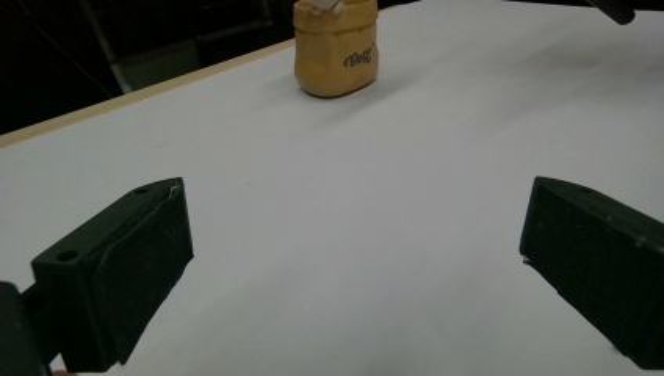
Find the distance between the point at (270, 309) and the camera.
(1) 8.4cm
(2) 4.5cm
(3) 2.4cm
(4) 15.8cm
4
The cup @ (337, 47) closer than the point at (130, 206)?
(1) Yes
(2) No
2
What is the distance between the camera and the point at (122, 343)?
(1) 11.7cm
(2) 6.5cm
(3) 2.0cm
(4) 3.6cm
2
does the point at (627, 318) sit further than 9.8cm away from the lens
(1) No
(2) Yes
1
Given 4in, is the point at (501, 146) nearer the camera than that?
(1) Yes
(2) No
2
